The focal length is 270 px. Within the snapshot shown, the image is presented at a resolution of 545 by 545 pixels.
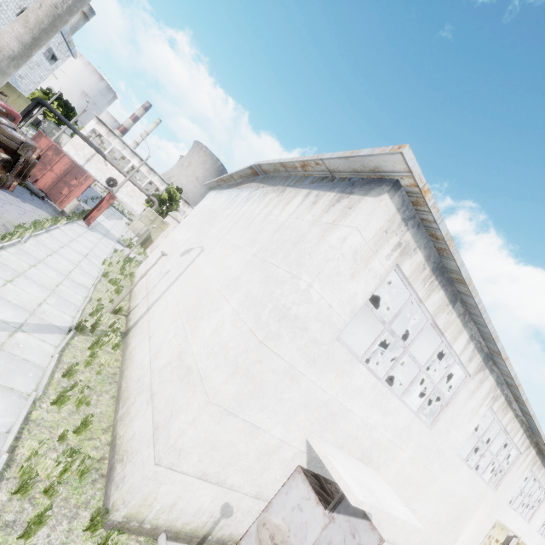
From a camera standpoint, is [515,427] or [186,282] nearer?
[186,282]

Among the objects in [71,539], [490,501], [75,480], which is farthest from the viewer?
[490,501]

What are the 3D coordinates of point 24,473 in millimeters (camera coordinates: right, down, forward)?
(-3807, 3089, 4180)

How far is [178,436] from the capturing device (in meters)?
4.62

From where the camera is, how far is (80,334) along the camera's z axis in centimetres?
851

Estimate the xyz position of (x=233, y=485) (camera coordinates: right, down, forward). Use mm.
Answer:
(-773, 4257, 5438)

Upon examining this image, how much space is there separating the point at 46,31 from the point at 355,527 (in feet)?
37.5

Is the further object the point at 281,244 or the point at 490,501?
the point at 490,501

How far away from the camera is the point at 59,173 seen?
19.5m

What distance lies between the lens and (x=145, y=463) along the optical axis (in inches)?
187

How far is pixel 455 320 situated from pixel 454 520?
958 centimetres

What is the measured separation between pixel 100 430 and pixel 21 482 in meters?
1.94

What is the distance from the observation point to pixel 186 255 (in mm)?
12297

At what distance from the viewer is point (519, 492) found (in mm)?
13883

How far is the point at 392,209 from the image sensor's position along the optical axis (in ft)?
17.6

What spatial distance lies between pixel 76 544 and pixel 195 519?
1.99 meters

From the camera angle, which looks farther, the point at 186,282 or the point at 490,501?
the point at 490,501

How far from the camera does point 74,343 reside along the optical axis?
792cm

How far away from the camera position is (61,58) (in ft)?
95.6

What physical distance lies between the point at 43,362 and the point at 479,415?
13.3 meters

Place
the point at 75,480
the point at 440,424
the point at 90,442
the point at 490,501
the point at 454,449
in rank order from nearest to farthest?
the point at 75,480 → the point at 90,442 → the point at 440,424 → the point at 454,449 → the point at 490,501

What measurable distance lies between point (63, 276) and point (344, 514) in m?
12.5

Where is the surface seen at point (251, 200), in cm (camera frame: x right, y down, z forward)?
(-84, -290, 1098)
